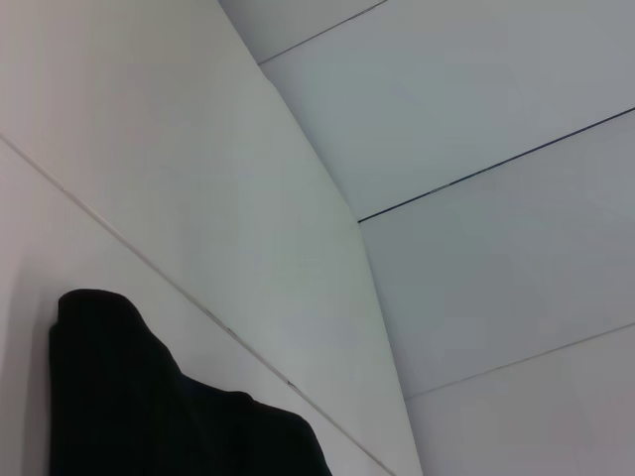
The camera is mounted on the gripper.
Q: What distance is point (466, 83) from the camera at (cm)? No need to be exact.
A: 107 cm
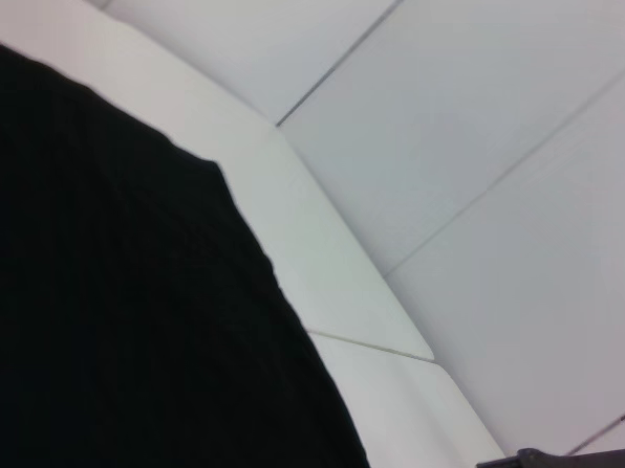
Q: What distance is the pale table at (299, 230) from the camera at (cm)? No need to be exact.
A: 88 cm
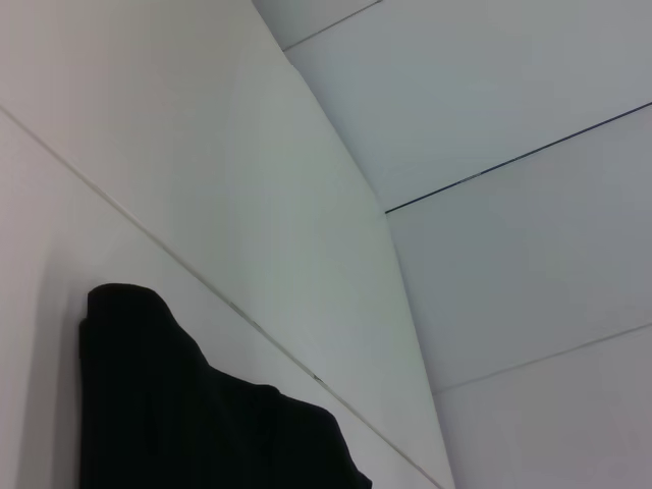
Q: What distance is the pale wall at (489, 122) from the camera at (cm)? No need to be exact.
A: 111 cm
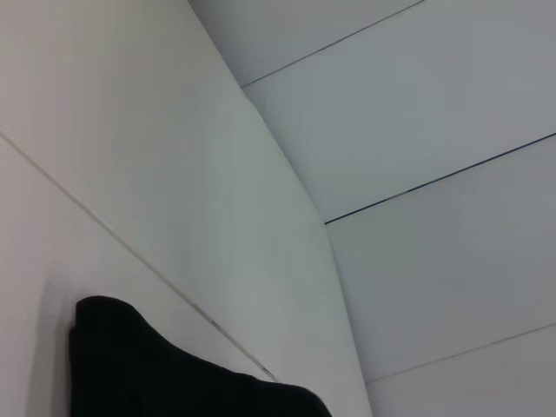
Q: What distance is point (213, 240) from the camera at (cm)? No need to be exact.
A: 55 cm
